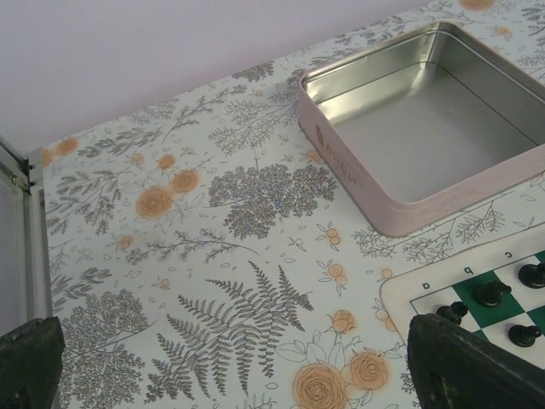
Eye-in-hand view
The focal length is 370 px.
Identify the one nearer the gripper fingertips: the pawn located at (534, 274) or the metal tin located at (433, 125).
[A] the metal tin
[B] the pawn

B

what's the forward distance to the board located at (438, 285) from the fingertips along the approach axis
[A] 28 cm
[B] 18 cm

B

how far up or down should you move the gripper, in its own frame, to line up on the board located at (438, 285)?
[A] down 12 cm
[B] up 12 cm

A

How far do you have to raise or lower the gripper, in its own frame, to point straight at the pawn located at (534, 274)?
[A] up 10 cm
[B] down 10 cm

B

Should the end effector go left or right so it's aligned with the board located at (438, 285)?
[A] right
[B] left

A

